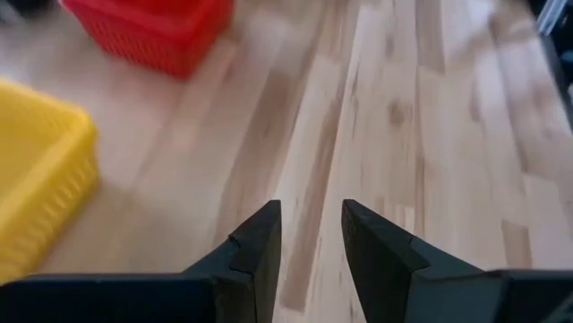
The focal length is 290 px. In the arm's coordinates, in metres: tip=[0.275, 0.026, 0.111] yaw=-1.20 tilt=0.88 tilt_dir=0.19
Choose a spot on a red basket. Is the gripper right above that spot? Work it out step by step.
Red basket: pixel (159, 32)
Spot straight below the gripper: (266, 271)
Gap right in the image ≈ -0.102 m
Gap up in the image ≈ 0.168 m
Image right, in the arm's axes = (cos(yaw), sin(yaw)) = (cos(-1.20), sin(-1.20)) = (0.362, -0.932)
Image up, in the arm's axes = (-sin(yaw), cos(yaw)) = (0.932, 0.362)
Move = gap right · image right + gap up · image up = -0.102 · (0.362, -0.932) + 0.168 · (0.932, 0.362) = (0.120, 0.156) m
New position = tip + move = (0.275, 0.026) + (0.120, 0.156) = (0.395, 0.182) m
Length of the move = √(0.120² + 0.156²) = 0.197 m
Lined up (within 0.02 m)? 0.197 ≥ 0.02, so no
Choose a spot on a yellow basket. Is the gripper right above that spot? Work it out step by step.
Yellow basket: pixel (48, 165)
Spot straight below the gripper: (266, 271)
Gap right in the image ≈ -0.132 m
Gap up in the image ≈ 0.039 m
Image right, in the arm's axes = (cos(yaw), sin(yaw)) = (cos(-1.20), sin(-1.20)) = (0.362, -0.932)
Image up, in the arm's axes = (-sin(yaw), cos(yaw)) = (0.932, 0.362)
Move = gap right · image right + gap up · image up = -0.132 · (0.362, -0.932) + 0.039 · (0.932, 0.362) = (-0.011, 0.137) m
New position = tip + move = (0.275, 0.026) + (-0.011, 0.137) = (0.264, 0.163) m
Length of the move = √((-0.011)² + 0.137²) = 0.137 m
Lined up (within 0.02 m)? 0.137 ≥ 0.02, so no
